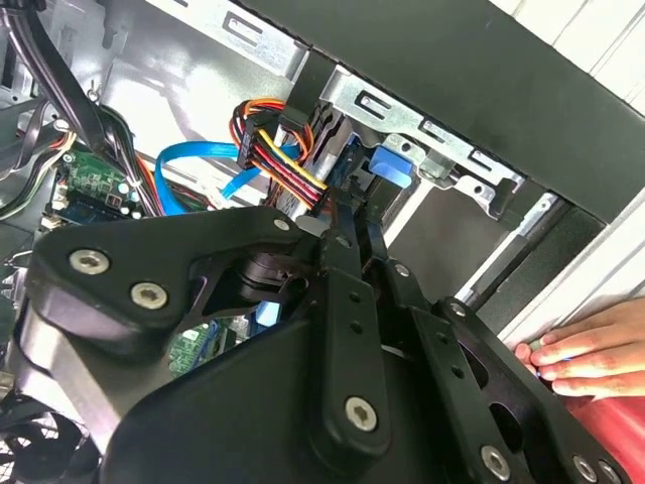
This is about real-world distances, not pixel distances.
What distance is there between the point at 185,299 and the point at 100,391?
0.067 ft

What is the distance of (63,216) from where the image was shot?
291 mm

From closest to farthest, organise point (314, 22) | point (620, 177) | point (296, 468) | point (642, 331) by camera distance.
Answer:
point (296, 468) < point (314, 22) < point (620, 177) < point (642, 331)

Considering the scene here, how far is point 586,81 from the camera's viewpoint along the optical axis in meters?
0.13

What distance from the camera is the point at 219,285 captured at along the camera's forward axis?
108 mm

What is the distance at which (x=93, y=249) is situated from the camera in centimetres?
7.5

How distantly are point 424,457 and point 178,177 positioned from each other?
10.26 inches

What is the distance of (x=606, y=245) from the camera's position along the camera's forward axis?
1.219ft

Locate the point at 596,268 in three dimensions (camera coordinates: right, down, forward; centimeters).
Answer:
(26.8, 2.9, 38.5)

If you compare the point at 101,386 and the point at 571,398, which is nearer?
the point at 101,386

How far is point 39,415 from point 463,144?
0.40 m

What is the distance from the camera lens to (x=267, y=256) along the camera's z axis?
11.1cm

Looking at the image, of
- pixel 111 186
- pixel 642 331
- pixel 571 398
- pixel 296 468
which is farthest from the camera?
pixel 571 398

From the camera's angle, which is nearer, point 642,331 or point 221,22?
point 221,22

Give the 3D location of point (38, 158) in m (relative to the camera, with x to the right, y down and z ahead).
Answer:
(-0.206, -0.058, 0.288)

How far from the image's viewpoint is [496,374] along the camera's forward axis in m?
0.10

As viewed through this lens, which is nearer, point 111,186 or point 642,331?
point 111,186

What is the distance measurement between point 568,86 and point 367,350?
0.11 meters

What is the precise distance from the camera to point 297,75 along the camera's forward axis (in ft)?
0.42

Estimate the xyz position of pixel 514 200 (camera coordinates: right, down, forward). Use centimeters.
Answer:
(7.4, -1.5, 15.3)

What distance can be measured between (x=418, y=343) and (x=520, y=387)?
1.15 inches

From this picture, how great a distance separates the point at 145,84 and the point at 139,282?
25.9 cm

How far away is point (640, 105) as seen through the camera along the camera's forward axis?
1.010ft
